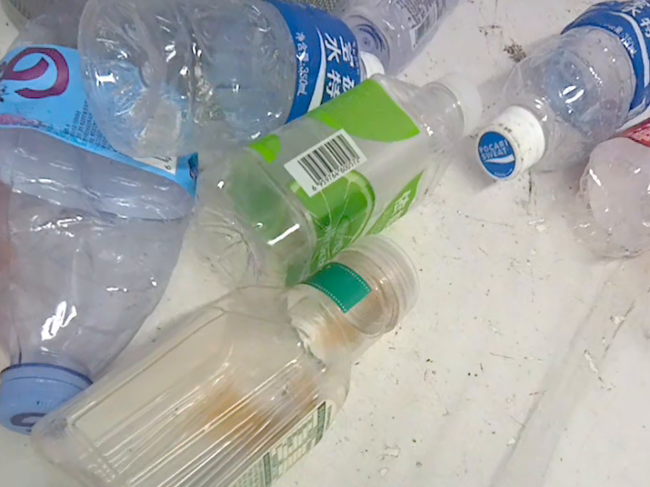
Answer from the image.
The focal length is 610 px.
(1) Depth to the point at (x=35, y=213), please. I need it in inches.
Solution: 10.3 inches.
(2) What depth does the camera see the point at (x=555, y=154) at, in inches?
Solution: 13.5 inches.
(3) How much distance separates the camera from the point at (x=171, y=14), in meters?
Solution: 0.272 meters.
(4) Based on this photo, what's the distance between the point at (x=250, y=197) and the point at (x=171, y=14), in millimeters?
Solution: 74 millimeters.
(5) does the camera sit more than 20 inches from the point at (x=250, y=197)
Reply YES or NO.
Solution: NO.
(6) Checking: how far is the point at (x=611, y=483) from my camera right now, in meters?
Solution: 0.261 meters.
